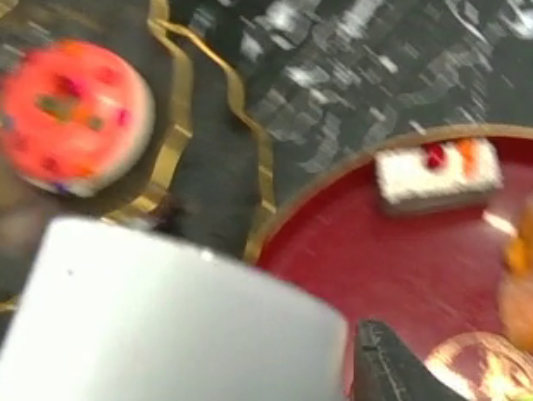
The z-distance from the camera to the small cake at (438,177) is 40.7 centimeters.
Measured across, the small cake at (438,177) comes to 3.9 centimeters.
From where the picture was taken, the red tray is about 43.2 centimeters away.
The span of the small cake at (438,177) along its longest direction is 6.6 centimeters.
